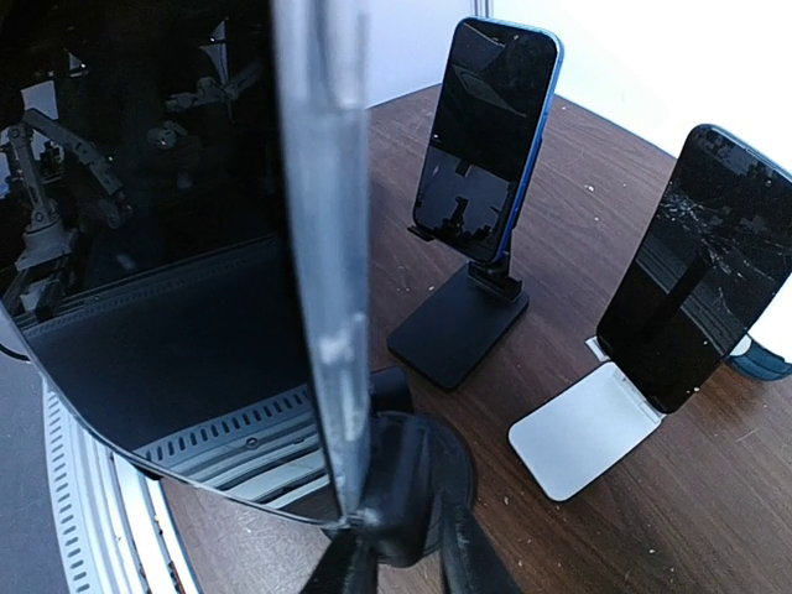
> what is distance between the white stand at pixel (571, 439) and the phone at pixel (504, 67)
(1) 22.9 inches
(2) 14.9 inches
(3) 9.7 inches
(3)
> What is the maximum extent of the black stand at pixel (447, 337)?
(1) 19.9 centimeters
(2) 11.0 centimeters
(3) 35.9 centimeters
(2)
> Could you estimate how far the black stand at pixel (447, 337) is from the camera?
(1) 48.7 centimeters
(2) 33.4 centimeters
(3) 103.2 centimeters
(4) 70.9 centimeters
(2)
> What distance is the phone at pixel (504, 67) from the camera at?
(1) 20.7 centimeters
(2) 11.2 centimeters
(1)
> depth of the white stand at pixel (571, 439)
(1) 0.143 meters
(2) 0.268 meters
(2)
